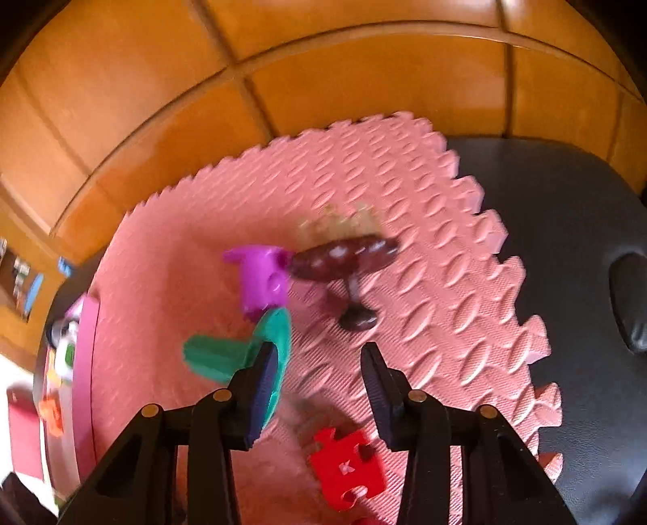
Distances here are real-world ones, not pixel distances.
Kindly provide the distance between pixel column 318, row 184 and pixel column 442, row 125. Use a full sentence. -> The segment joining pixel column 318, row 184 and pixel column 442, row 125 has a length of 23.9 cm.
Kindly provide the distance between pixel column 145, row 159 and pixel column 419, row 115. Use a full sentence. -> The segment joining pixel column 145, row 159 and pixel column 419, row 115 has a length of 45.5 cm.
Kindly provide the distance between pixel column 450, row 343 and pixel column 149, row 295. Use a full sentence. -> The segment joining pixel column 450, row 343 and pixel column 149, row 295 has a length of 28.5 cm.
